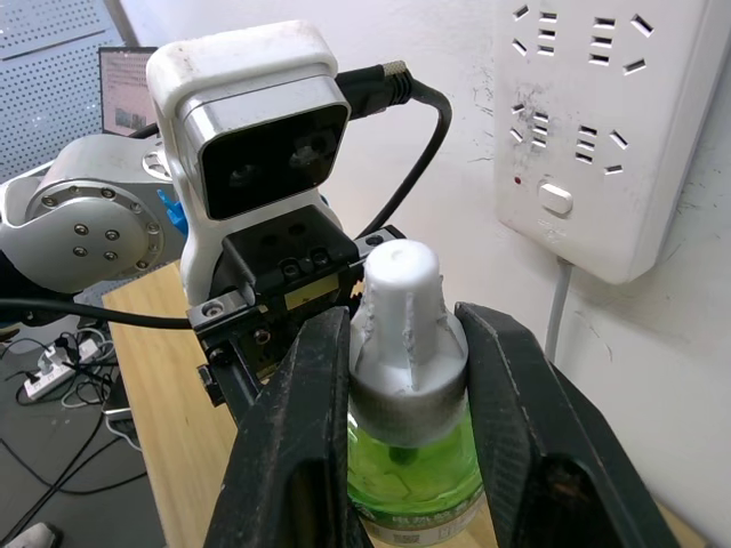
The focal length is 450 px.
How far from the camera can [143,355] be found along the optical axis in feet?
1.54

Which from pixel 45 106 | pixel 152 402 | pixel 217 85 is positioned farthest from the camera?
pixel 45 106

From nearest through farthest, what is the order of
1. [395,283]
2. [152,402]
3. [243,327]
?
[395,283]
[243,327]
[152,402]

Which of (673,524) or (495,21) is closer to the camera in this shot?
(495,21)

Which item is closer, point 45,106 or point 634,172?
point 634,172

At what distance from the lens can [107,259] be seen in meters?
0.20

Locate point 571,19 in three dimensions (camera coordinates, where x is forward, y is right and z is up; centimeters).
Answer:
(17.8, 8.3, 10.1)

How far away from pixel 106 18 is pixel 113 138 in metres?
1.07

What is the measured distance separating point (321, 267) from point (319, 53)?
6.0 cm

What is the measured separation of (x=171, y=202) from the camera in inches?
6.95

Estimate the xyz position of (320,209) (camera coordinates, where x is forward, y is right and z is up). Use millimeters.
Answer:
(159, -17, 22)

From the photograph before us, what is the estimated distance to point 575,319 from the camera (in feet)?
0.99

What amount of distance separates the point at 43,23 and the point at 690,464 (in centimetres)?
131.5

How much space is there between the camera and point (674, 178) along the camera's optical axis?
18.0 cm

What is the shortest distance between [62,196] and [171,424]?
28.2cm

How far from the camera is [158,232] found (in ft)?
0.64

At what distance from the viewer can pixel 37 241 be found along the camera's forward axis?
180mm

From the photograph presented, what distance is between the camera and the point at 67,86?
102.8 centimetres

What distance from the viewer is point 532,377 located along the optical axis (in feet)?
0.23

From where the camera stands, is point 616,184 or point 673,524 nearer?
point 616,184

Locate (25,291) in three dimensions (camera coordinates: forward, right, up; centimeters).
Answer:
(19.8, -15.4, -0.9)

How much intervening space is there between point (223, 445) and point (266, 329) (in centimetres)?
28.1

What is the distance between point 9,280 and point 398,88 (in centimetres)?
18.4
